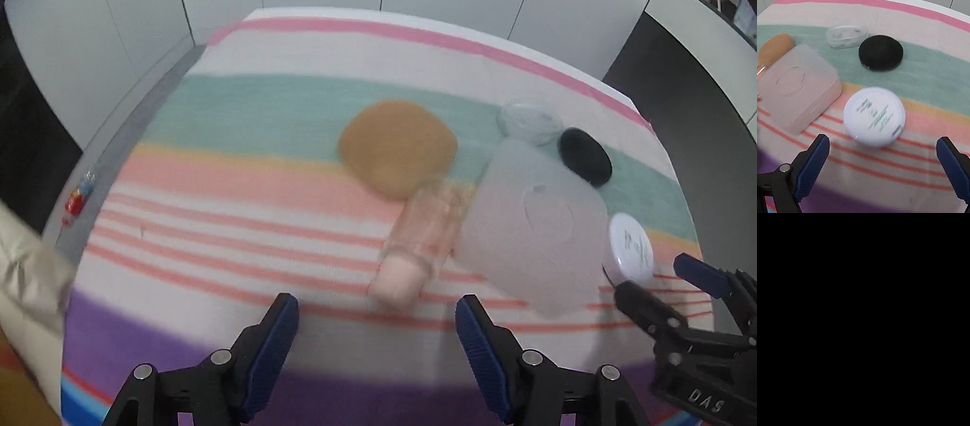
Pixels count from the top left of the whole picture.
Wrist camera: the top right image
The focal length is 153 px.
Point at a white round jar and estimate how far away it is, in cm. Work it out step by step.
Pixel: (875, 115)
Edge pixels: (843, 116), (905, 116)
Size in the image = 905 - 843 = 62 px
Real size ≈ 5.5 cm
Depth = focal length · real size / size in the image = 153 · 5.5 / 62 = 13.6 cm
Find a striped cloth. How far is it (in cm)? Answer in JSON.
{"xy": [943, 88], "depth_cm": 16.8}
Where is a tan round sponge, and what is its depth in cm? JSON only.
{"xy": [775, 44], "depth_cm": 17.6}
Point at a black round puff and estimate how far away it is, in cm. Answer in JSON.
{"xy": [880, 53], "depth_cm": 17.6}
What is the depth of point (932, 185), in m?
0.118
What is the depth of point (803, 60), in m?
0.148
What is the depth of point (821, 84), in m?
0.134
